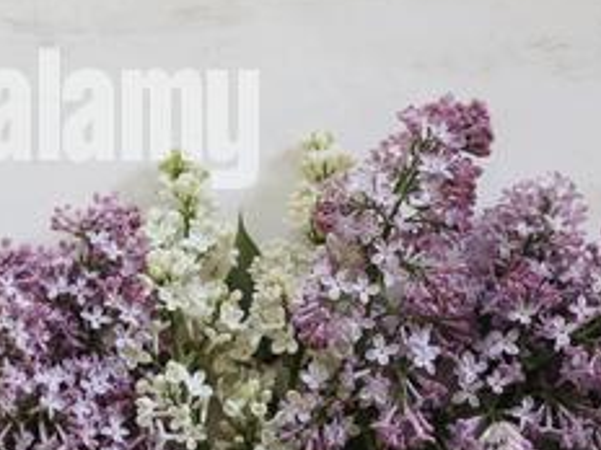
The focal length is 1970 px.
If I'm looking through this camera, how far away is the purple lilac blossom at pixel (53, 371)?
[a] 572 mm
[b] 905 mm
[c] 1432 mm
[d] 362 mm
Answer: b
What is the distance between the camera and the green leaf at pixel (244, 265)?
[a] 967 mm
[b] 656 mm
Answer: a
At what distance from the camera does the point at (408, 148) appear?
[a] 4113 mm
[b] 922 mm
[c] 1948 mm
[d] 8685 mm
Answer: b
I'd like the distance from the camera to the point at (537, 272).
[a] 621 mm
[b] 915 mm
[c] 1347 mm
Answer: b
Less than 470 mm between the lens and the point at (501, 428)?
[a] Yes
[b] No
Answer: b
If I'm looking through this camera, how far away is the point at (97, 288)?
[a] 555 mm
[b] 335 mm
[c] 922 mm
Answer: c
